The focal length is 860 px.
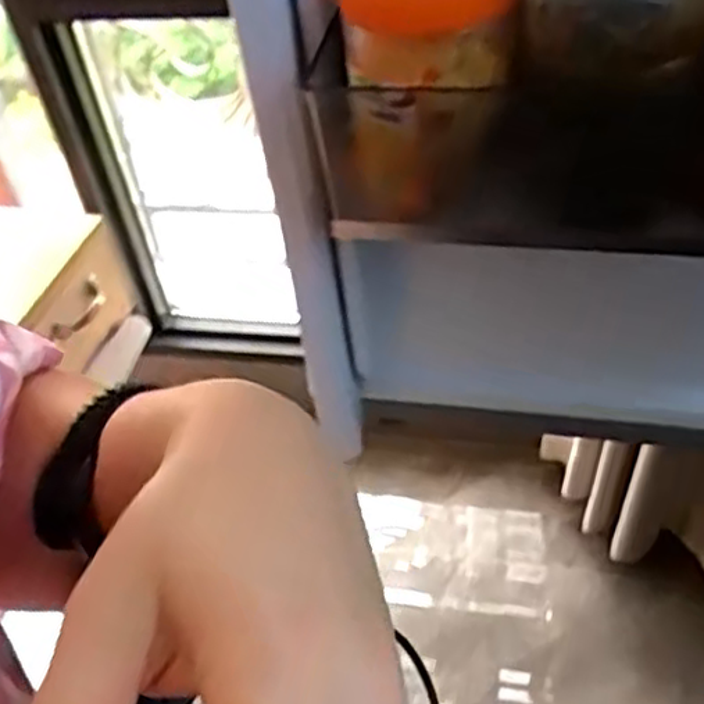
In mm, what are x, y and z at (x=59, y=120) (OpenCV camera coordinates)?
(-478, -379, 1405)

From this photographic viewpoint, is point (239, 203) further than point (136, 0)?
Yes

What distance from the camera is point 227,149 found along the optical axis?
161.3cm

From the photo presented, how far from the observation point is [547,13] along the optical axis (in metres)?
0.361

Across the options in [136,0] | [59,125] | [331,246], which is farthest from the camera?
[59,125]

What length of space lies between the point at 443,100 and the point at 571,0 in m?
0.068

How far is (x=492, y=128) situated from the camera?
390mm

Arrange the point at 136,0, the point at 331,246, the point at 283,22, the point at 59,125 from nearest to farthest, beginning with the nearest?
the point at 283,22 < the point at 331,246 < the point at 136,0 < the point at 59,125

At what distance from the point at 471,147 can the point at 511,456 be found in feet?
4.635

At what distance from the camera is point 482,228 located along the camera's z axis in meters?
0.433

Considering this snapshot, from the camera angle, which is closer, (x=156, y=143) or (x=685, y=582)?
(x=685, y=582)

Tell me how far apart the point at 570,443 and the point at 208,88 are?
0.928 m

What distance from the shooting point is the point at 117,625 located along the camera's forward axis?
0.583 feet

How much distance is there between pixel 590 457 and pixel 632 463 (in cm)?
9.0

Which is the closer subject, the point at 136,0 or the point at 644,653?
the point at 136,0

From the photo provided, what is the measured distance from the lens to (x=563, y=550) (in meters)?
1.606

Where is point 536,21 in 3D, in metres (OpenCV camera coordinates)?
(0.079, -0.142, 0.365)

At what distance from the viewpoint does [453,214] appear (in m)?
0.435

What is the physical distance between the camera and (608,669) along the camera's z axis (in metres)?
1.478

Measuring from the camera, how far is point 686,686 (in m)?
1.400

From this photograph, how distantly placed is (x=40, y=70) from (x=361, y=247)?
103.5 centimetres

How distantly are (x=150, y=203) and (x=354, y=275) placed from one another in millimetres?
1335

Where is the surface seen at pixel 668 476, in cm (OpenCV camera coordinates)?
(55.3, 21.8, 150.4)
